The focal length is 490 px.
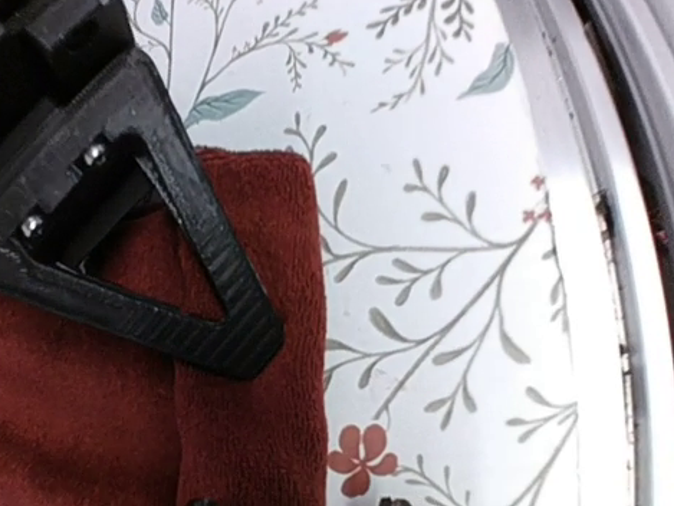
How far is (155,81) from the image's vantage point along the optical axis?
0.098 m

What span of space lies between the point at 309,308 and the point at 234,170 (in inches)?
1.76

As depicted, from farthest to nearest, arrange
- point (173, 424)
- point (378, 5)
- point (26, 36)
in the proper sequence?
1. point (378, 5)
2. point (173, 424)
3. point (26, 36)

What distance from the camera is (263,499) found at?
102mm

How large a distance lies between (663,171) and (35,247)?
17.0 cm

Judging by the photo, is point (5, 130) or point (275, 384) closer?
point (5, 130)

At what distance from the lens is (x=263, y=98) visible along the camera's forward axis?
0.522 ft

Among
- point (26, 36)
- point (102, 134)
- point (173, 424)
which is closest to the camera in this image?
point (26, 36)

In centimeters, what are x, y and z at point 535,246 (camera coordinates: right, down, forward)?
(5.4, -0.2, 12.5)

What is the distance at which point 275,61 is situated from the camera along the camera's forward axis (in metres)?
0.163

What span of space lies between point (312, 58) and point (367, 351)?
0.327 ft

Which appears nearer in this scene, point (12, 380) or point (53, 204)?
point (53, 204)

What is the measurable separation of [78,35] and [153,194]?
61 millimetres

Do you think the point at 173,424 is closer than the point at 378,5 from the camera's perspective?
Yes

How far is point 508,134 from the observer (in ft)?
0.447

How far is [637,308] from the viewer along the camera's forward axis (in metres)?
0.115

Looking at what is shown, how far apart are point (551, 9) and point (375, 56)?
0.066 m

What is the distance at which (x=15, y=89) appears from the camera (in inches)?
3.21

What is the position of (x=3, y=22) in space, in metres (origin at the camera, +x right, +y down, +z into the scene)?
(-0.062, -0.045, 0.071)

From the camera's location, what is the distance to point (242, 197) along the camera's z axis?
13.1 centimetres

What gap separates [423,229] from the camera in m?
0.133

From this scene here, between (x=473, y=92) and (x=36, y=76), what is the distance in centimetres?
12.0

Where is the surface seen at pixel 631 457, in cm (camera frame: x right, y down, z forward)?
(7.7, 5.1, 10.4)
